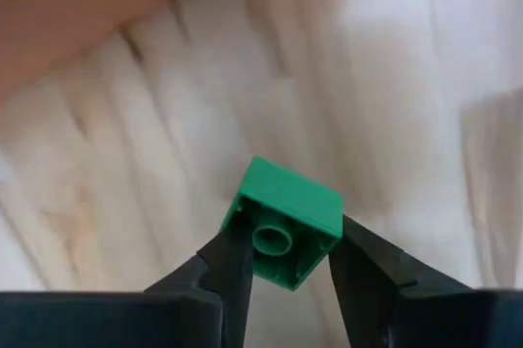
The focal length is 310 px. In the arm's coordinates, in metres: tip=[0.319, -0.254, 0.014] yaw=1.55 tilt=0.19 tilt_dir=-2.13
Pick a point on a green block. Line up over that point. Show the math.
Green block: at (282, 235)
Spot straight below the gripper: (285, 229)
Gap right in the picture ~ 0.000 m
Gap up in the picture ~ 0.004 m
Picture right, in the arm's axes = (cos(yaw), sin(yaw)) = (cos(1.55), sin(1.55)) = (0.021, 1.000)
Picture up, in the arm's axes = (-sin(yaw), cos(yaw)) = (-1.000, 0.021)
Move = gap right * picture right + gap up * picture up = 0.000 * (0.021, 1.000) + 0.004 * (-1.000, 0.021) = (-0.004, 0.000) m
New position = tip + move = (0.319, -0.254) + (-0.004, 0.000) = (0.315, -0.254) m
Length of the move = sqrt((-0.004)**2 + 0.000**2) = 0.004 m
Lined up already (within 0.02 m)? 0.004 < 0.02, so yes
